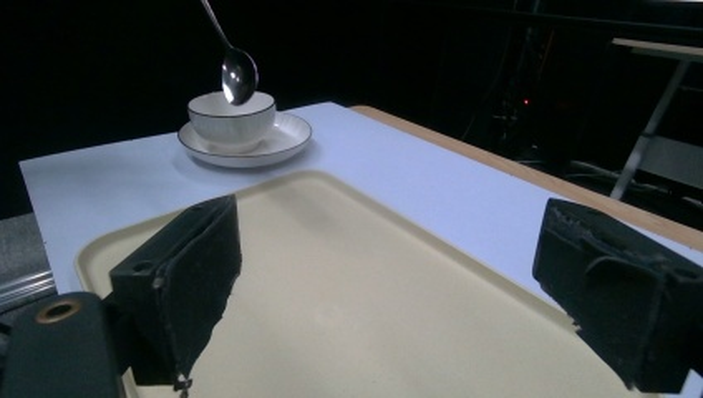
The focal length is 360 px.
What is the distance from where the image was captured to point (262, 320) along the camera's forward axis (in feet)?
0.863

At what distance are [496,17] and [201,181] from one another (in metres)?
1.111

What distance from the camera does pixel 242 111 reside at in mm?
518

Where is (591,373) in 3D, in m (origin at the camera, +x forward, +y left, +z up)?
(0.241, -0.162, -0.118)

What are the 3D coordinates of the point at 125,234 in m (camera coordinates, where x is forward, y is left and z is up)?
(0.326, 0.205, -0.033)

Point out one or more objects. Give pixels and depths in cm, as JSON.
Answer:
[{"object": "bowl", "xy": [232, 116], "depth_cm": 43.6}, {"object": "spoon", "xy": [236, 78], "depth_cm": 29.4}, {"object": "tray", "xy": [373, 249], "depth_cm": 34.0}]

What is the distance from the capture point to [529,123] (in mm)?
2007

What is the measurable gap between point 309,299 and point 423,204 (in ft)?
0.632

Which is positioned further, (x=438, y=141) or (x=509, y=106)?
(x=509, y=106)

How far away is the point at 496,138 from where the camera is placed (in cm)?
186.6

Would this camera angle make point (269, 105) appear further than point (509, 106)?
No

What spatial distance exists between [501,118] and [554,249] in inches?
76.67

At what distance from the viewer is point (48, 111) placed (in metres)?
0.643

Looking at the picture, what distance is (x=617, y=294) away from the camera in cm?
6.3

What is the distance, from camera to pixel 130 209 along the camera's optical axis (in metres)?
0.373

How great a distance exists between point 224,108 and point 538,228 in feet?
1.416

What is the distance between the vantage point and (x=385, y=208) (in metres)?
0.386
